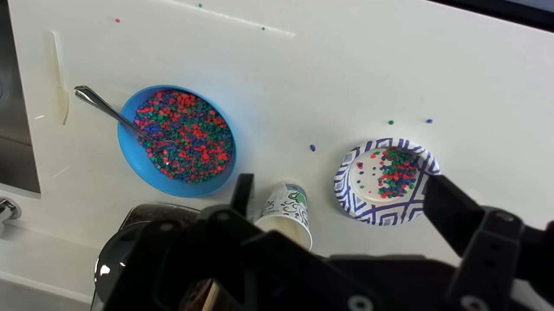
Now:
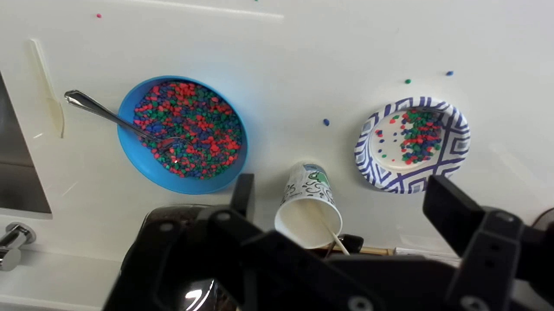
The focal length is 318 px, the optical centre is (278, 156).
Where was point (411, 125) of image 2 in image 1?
[390, 162]
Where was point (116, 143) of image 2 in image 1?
[114, 137]
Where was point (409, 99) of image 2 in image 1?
[389, 139]
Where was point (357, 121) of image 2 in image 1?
[340, 151]
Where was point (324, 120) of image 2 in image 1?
[311, 145]
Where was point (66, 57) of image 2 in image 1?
[81, 52]
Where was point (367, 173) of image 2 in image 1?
[343, 201]
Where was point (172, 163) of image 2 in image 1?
[163, 164]
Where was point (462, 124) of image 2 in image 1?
[434, 169]
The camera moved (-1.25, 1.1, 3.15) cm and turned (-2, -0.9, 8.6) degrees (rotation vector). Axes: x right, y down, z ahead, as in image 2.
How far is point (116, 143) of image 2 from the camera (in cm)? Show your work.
In image 1: (114, 137)
Lens distortion: small
Corrected for the turn = (114, 137) rotated by (2, 0.9, -8.6) degrees = (118, 150)
Parallax in y = 150 - 143 = 7 px, too small to triangulate
Depth ≈ 51.1 cm
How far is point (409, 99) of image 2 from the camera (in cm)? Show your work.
In image 1: (389, 139)
Lens distortion: small
Corrected for the turn = (389, 139) rotated by (2, 0.9, -8.6) degrees = (390, 111)
Parallax in x = 390 - 409 = -19 px
Pixels from centre = 390 - 278 = 112 px
Depth = (focal length · move right - pixels from centre · move ahead) / parallax = (318 · (-1.25) - 112 · 3.15) / (-19) = (-397.5 - 352.8) / (-19) = -750.3 / (-19) = 39.5 cm
